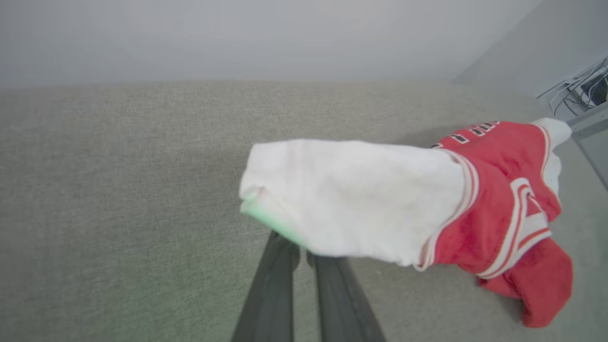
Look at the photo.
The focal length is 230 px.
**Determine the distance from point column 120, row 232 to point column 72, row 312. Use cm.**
About 5.4 centimetres, straight-line.

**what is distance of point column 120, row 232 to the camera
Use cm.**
Depth: 16.5 centimetres.

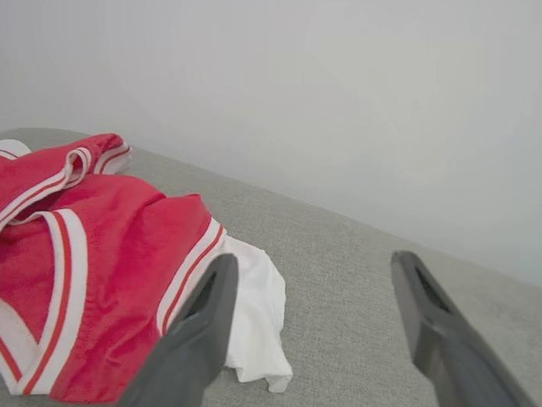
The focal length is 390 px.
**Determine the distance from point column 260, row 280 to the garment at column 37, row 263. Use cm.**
About 13.5 centimetres, straight-line.

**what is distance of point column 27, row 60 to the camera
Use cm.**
Depth: 57.2 centimetres.

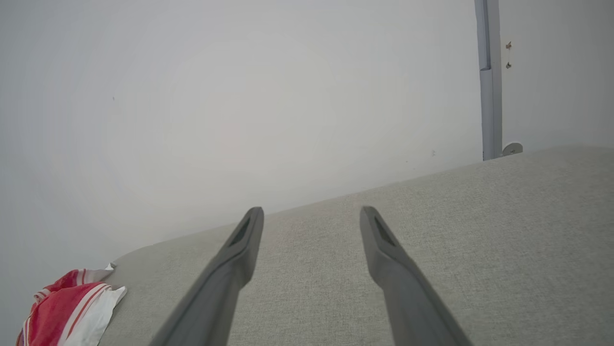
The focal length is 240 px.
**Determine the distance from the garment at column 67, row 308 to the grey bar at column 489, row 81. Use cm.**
About 87.5 centimetres, straight-line.

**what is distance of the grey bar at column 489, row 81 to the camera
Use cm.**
Depth: 45.7 centimetres.

